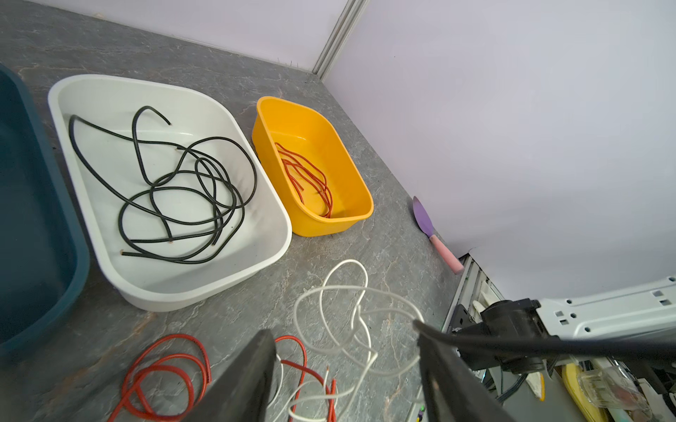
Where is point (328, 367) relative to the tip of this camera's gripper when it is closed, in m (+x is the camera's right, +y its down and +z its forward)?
(-0.016, 0.128, 0.189)

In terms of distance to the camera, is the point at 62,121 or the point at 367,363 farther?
the point at 367,363

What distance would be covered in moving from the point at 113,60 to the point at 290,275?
15.29 inches

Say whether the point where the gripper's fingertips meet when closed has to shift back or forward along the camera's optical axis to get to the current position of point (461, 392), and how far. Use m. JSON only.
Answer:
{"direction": "back", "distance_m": 0.029}

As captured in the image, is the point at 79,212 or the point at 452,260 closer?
the point at 79,212

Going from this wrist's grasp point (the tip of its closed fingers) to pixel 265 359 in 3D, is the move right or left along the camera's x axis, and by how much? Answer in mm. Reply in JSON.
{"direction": "left", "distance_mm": 28}

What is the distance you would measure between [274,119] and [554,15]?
592 mm

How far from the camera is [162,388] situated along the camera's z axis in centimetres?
19.6

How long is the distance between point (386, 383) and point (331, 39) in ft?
2.74

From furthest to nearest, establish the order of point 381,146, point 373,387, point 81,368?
point 381,146 → point 373,387 → point 81,368

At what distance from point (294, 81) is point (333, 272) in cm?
51.4

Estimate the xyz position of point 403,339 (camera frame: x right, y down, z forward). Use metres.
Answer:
(0.095, 0.194, 0.373)

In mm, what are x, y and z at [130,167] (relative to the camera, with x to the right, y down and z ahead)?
(-244, -43, 272)

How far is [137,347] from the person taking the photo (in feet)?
0.66

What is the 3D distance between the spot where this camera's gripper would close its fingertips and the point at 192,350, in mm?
200

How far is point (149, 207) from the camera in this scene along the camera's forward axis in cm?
26.0

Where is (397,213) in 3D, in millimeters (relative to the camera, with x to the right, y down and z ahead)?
(134, 12, 580)

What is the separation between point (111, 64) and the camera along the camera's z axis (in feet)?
1.11

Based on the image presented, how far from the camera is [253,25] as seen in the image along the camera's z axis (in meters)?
0.57

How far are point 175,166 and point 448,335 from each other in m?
0.35

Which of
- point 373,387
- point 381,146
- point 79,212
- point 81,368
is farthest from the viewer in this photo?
point 381,146

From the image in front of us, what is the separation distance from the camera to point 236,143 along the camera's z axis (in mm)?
306

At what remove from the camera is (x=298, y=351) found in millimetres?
274

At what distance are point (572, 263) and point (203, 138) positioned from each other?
810 millimetres

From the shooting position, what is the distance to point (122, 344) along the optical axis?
0.644 feet

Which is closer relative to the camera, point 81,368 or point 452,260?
point 81,368

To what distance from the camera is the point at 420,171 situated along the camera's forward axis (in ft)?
2.33
